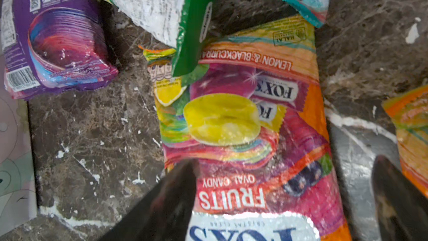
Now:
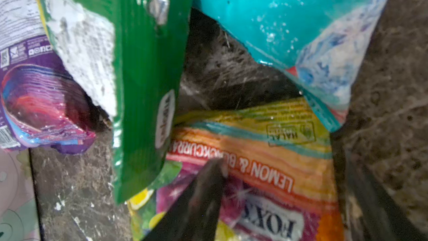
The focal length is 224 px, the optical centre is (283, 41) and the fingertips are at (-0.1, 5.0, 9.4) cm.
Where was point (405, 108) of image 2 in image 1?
[361, 19]
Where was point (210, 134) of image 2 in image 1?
[232, 43]
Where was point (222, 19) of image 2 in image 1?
out of view
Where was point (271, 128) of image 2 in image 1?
[276, 34]
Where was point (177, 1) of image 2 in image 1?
out of view
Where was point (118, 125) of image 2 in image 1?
[185, 15]
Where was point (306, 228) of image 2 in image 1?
[300, 91]
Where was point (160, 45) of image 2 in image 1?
out of view
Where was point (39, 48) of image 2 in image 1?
out of view
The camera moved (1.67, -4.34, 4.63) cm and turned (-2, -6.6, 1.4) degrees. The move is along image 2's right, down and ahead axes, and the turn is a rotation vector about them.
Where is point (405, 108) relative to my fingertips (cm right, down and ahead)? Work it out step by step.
Same point in image 1: (361, 19)
Lens distortion: small
With the camera's turn undone = (361, 19) rotated by (2, 6.6, -1.4) degrees = (391, 7)
Disparity in y = 7 - 108 = -101 px
Pixels from centre = 7 - 41 = -34 px
Depth = (focal length * move down - pixels from centre * move ahead) / disparity = (224 * (-4.34) - (-34) * 4.63) / (-101) = (-972.16 - (-157.42)) / (-101) = -814.74 / (-101) = 8.1 cm
Right of the camera = (x - centre x) * depth / focal length = (405 - 283) * 8.1 / 224 = 4.4 cm
Down from the camera = (y - centre y) * depth / focal length = (108 - 41) * 8.1 / 224 = 2.4 cm
Offset = (right, down, depth) - fingertips = (4.4, 2.4, 8.1) - (-0.1, 5.0, 9.4) = (4.5, -2.6, -1.3) cm
Would closing now pinch that exact spot? no
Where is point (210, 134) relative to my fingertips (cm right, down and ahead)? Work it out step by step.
Same point in image 1: (232, 43)
Lens distortion: small
With the camera's turn undone = (232, 43) rotated by (2, 6.6, -1.4) degrees = (259, 36)
Disparity in y = 36 - 134 = -98 px
Pixels from centre = 36 - 41 = -5 px
Depth = (focal length * move down - pixels from centre * move ahead) / disparity = (224 * (-4.34) - (-5) * 4.63) / (-98) = (-972.16 - (-23.15)) / (-98) = -949.01 / (-98) = 9.7 cm
Right of the camera ≈ -3.2 cm
Down from the camera ≈ 3.8 cm
Offset = (right, down, depth) - fingertips = (-3.2, 3.8, 9.7) - (-0.1, 5.0, 9.4) = (-3.1, -1.2, 0.3) cm
Would closing now pinch that exact spot? maybe
